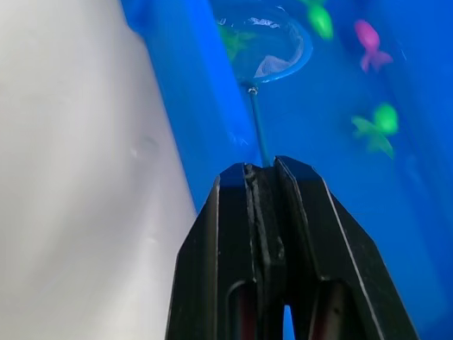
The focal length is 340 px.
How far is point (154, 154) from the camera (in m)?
0.178
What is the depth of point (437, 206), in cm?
23.9
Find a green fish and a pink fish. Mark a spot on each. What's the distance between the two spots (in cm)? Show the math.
Green fish: at (320, 21), depth ≈ 22.7 cm
Pink fish: at (368, 37), depth ≈ 24.3 cm
Difference in the image plane ≈ 3.9 cm
Depth difference = 24.3 - 22.7 = 1.6 cm
Distance = √(difference in the image plane² + depth difference²) = √(3.9² + 1.6²) = 4.2 cm
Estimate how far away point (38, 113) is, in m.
0.158
